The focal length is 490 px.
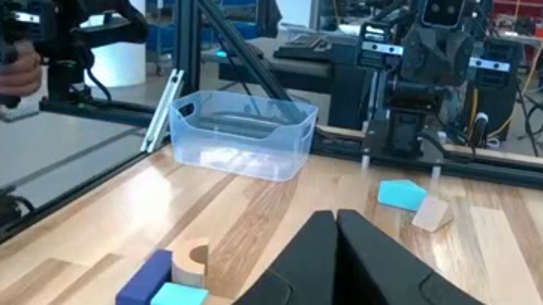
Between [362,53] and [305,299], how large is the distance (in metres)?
0.541

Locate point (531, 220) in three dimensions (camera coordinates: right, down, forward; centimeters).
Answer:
(32.8, 8.6, 60.0)

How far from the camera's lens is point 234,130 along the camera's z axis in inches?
30.60

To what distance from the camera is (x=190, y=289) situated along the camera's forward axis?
1.278ft

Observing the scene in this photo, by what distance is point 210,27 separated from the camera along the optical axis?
2.704 feet

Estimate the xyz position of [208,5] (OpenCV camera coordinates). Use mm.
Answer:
(-96, -227, 754)

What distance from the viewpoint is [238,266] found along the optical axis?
0.457 metres

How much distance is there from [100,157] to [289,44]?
739 millimetres

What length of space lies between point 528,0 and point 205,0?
4775mm

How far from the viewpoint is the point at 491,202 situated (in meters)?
0.644

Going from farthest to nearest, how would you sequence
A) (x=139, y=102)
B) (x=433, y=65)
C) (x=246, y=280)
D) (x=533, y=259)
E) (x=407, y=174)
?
(x=139, y=102)
(x=407, y=174)
(x=433, y=65)
(x=533, y=259)
(x=246, y=280)

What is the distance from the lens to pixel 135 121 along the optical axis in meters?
0.844

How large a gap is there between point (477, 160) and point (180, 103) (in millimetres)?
473

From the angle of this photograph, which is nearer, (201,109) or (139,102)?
(201,109)

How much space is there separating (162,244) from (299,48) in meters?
0.901

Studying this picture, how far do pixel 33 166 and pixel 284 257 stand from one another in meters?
0.669

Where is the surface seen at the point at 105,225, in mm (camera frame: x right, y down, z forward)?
(-172, 75, 515)

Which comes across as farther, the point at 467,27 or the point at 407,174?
the point at 407,174

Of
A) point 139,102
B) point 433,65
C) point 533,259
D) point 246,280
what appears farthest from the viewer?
point 139,102

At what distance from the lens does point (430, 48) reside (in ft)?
1.785

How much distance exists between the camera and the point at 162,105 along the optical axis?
76.3 centimetres

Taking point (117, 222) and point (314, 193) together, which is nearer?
point (117, 222)

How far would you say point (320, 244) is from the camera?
0.085m
